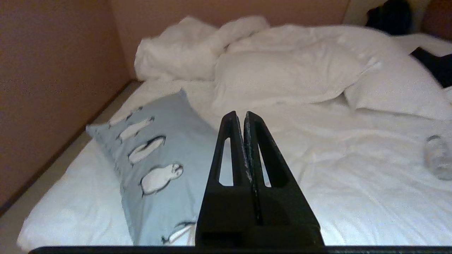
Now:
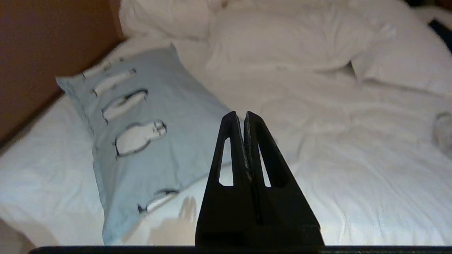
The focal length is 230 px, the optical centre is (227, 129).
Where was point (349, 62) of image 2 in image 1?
[342, 92]
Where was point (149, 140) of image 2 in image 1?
[169, 180]
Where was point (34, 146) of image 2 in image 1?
[69, 188]
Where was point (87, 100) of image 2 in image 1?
[113, 145]
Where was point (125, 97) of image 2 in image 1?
[146, 143]
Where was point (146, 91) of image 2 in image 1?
[164, 137]
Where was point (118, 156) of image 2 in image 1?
[144, 194]
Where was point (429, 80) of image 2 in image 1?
[417, 105]
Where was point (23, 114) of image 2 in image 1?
[48, 154]
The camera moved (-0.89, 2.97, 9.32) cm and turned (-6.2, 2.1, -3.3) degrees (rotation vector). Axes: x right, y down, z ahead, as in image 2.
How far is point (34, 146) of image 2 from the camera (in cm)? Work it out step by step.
Match in image 1: (69, 188)
Lens distortion: small
Without the rotation = (69, 188) rotated by (6.2, -2.1, 3.3) degrees = (57, 154)
Disparity in x = 57 - 34 = 23 px
Pixels from centre = 57 - 227 = -170 px
Depth = (focal length * move right - pixels from centre * move ahead) / disparity = (230 * (-0.89) - (-170) * 9.32) / 23 = (-204.7 - (-1584.4)) / 23 = 1379.7 / 23 = 60.0 cm
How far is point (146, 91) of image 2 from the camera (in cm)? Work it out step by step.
Match in image 1: (164, 137)
Lens distortion: small
Without the rotation = (164, 137) rotated by (6.2, -2.1, 3.3) degrees = (155, 108)
Disparity in y = 108 - 91 = 17 px
Pixels from centre = 108 - 129 = -21 px
Depth = (focal length * move down - pixels from centre * move ahead) / disparity = (230 * 2.97 - (-21) * 9.32) / 17 = (683.1 - (-195.72)) / 17 = 878.82 / 17 = 51.7 cm
